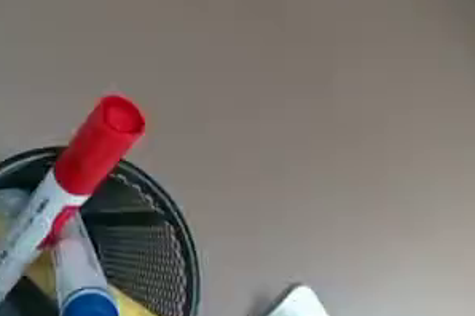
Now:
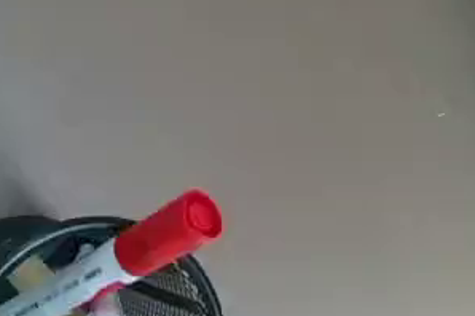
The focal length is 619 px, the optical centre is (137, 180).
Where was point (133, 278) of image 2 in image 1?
[78, 198]
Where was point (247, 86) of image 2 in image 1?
[180, 9]
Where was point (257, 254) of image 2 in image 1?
[231, 169]
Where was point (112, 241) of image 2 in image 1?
[51, 170]
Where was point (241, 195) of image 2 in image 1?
[201, 116]
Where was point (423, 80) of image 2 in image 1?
out of view
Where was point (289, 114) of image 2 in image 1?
[229, 26]
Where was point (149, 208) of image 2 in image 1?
hidden
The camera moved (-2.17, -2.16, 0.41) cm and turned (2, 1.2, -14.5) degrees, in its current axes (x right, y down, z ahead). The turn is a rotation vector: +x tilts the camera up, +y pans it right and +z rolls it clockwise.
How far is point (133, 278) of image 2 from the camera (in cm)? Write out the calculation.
In image 1: (78, 198)
Lens distortion: small
Corrected for the turn = (78, 198) rotated by (-2, -1.2, 14.5) degrees = (60, 202)
Parallax in y = 202 - 278 = -76 px
Pixels from centre = 202 - 180 = 22 px
Depth = (focal length * move down - pixels from centre * move ahead) / parallax = (619 * (-2.16) - 22 * 0.41) / (-76) = (-1337.04 - 9.02) / (-76) = -1346.06 / (-76) = 17.7 cm
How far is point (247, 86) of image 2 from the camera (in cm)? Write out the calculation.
In image 1: (180, 9)
Lens distortion: small
Corrected for the turn = (180, 9) rotated by (-2, -1.2, 14.5) degrees = (205, 46)
Parallax in x = 205 - 247 = -42 px
Pixels from centre = 205 - 137 = 68 px
Depth = (focal length * move right - pixels from centre * move ahead) / parallax = (619 * (-2.17) - 68 * 0.41) / (-42) = (-1343.23 - 27.88) / (-42) = -1371.11 / (-42) = 32.6 cm
